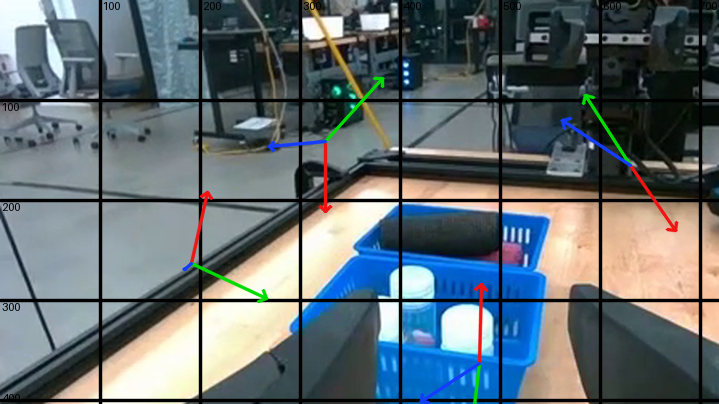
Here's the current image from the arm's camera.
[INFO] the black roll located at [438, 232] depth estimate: 17 inches
